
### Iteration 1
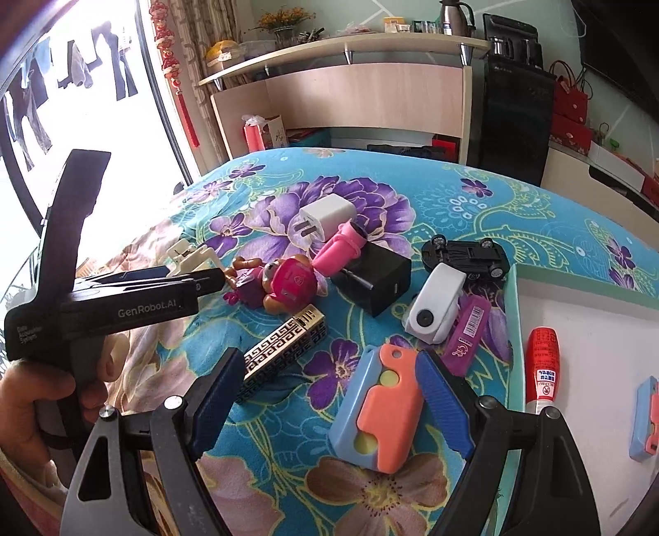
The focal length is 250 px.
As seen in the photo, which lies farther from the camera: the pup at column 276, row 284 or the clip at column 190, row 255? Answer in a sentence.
The clip, it's more distant.

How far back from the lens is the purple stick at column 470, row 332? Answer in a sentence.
I'd estimate 145 millimeters.


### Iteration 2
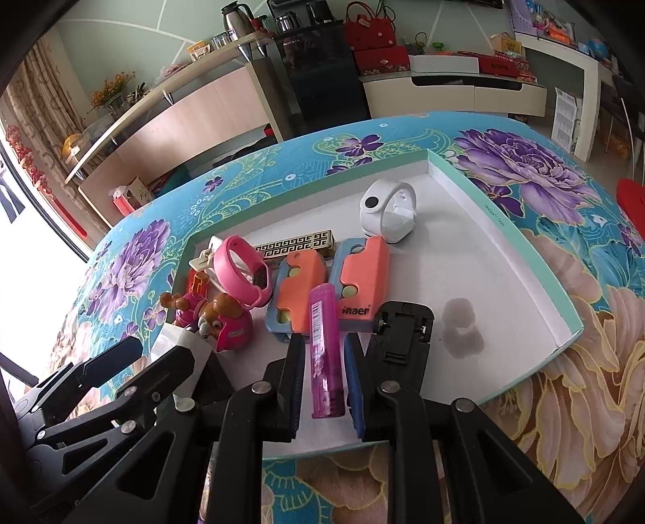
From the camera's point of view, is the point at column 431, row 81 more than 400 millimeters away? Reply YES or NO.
YES

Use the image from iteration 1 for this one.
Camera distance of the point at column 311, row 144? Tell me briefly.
Somewhere near 1431 millimeters.

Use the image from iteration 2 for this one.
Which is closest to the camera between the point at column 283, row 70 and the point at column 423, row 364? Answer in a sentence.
That would be the point at column 423, row 364.

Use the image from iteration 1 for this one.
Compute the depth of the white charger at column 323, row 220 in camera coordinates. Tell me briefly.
Maybe 228 millimeters.

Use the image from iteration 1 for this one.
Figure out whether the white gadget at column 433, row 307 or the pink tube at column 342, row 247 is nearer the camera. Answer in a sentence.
It looks like the white gadget is nearer.

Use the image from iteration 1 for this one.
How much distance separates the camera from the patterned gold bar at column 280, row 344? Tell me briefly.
About 148 millimeters from the camera.

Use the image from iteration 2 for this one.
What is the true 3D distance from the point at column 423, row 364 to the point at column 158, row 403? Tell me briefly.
About 137 millimeters, straight-line.

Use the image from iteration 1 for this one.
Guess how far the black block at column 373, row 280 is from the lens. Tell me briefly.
Maybe 161 millimeters.

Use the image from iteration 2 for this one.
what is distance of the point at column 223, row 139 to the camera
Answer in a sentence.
I'd say 1268 millimeters.

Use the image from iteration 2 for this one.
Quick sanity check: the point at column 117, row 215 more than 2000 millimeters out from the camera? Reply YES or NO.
NO

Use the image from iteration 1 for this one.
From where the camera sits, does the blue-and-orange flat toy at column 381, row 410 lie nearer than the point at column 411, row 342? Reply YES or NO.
YES

